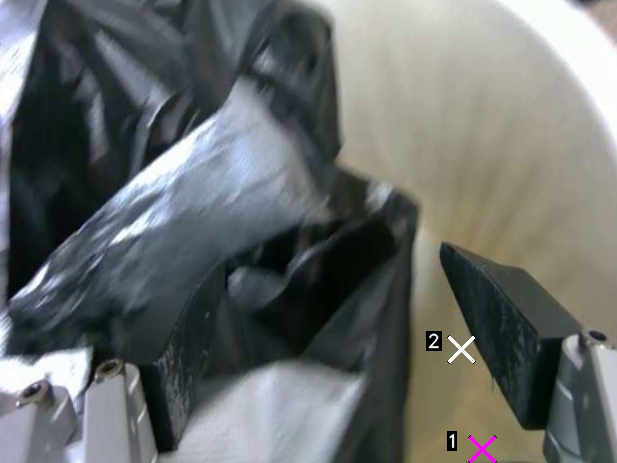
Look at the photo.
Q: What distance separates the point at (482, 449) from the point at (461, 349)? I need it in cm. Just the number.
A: 7.2
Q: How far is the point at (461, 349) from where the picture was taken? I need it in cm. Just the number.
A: 34.2
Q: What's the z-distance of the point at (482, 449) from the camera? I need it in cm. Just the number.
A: 30.5
